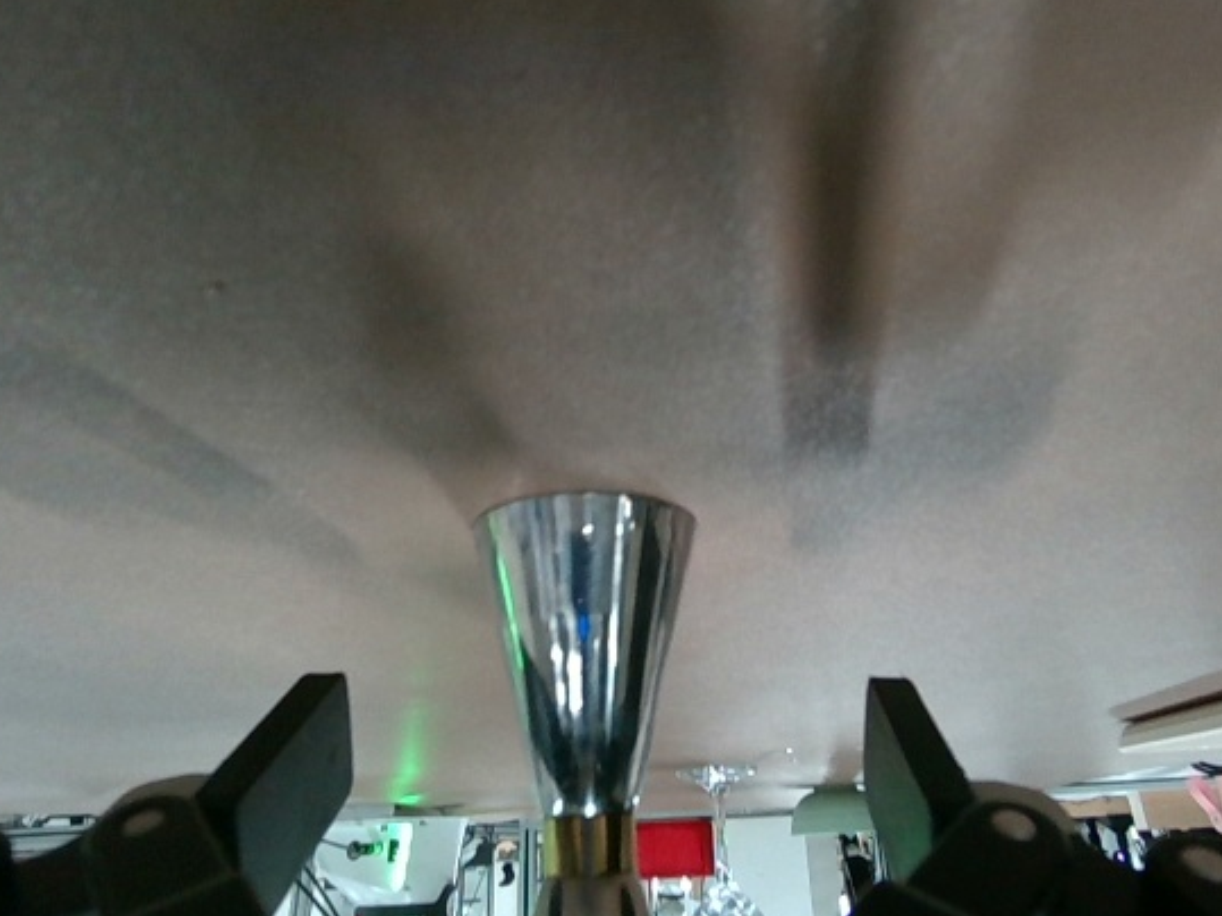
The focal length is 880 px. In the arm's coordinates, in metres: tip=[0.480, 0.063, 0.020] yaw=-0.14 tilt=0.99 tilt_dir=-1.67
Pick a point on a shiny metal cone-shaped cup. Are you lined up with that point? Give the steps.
Shiny metal cone-shaped cup: at (588, 563)
Where the gripper would land if it went straight down: (601, 561)
Gap right in the picture ≈ 0.000 m
Gap up in the picture ≈ 0.031 m
Picture right, in the arm's axes = (cos(yaw), sin(yaw)) = (cos(-0.14), sin(-0.14)) = (0.990, -0.140)
Picture up, in the arm's axes = (-sin(yaw), cos(yaw)) = (0.140, 0.990)
Move = gap right × picture right + gap up × picture up = 0.000 × (0.990, -0.140) + 0.031 × (0.140, 0.990) = (0.004, 0.031) m
New position = tip + move = (0.480, 0.063) + (0.004, 0.031) = (0.484, 0.094) m
Distance to move = √(0.004² + 0.031²) = 0.031 m
Lined up (within 0.02 m)? 0.031 ≥ 0.02, so no
